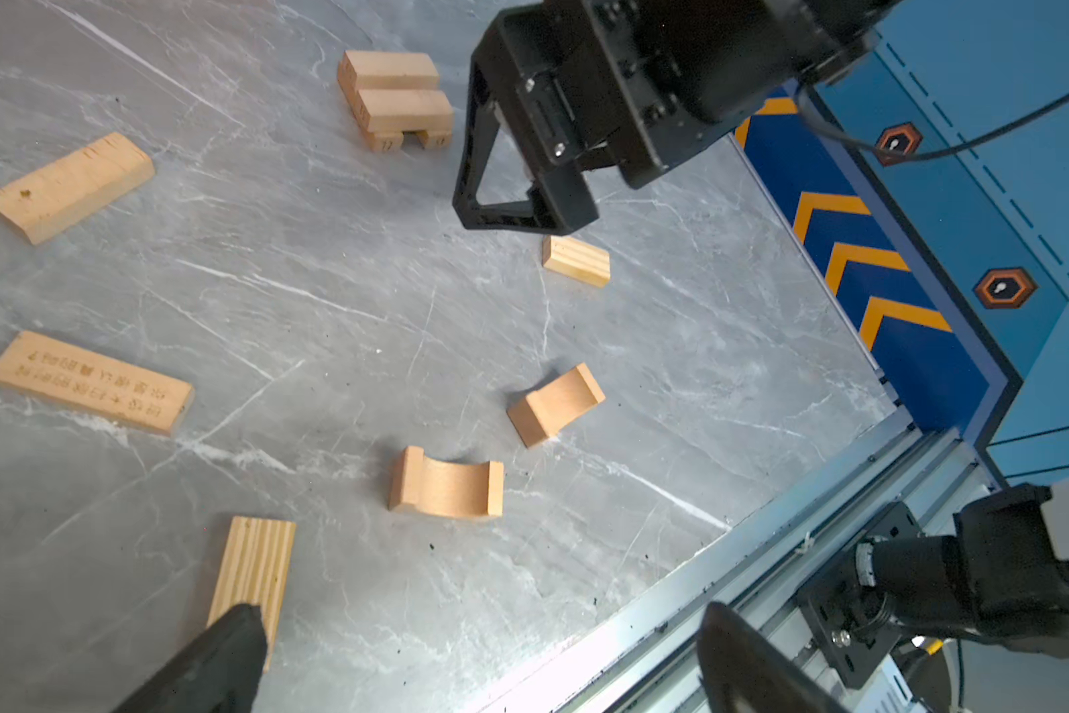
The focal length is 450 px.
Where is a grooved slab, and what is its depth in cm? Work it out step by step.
Pixel: (255, 569)
Edge pixels: (215, 585), (283, 597)
Size in the image = √((283 - 215)² + (597 - 585)²) = 69 px
Real size ≈ 3.0 cm
Distance from the camera = focal length · real size / size in the image = 450 · 3.0 / 69 = 19.6 cm
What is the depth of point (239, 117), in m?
0.321
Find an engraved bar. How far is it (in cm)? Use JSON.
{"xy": [90, 381], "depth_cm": 21.5}
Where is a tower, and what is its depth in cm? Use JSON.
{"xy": [400, 101], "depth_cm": 35.0}
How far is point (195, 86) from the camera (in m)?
0.317
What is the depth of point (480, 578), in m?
0.267
